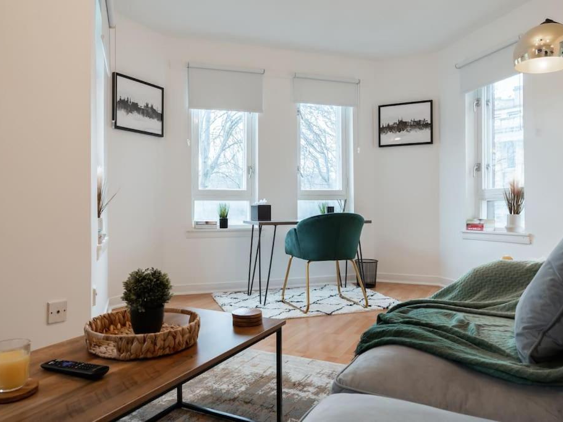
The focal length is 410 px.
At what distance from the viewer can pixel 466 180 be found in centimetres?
428

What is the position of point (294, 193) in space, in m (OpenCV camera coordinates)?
(0.15, -0.20, 4.64)

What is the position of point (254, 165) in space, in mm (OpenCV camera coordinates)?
(-292, -504, 4554)

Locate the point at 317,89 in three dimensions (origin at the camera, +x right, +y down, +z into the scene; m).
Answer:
(0.42, -1.38, 4.70)

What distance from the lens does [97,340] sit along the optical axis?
115 centimetres

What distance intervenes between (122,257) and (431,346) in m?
3.22

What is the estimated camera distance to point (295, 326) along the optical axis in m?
3.03

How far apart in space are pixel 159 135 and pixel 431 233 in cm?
315

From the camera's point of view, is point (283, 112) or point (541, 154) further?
point (283, 112)

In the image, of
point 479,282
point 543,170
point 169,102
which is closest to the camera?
point 479,282

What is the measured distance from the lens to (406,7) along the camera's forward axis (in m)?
3.69

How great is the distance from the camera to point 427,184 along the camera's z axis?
4.71m

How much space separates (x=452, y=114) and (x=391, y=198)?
1127 mm

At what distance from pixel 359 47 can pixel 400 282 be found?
2.70 m

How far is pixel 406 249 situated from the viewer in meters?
4.83

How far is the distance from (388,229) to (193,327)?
156 inches

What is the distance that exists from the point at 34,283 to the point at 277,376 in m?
1.16

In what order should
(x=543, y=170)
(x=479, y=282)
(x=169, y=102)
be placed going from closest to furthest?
1. (x=479, y=282)
2. (x=543, y=170)
3. (x=169, y=102)

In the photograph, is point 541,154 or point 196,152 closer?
point 541,154

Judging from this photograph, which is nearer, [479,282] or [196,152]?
[479,282]

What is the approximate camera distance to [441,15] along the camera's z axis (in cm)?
385

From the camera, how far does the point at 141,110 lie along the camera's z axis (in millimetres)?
3884

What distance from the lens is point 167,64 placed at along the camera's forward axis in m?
4.20
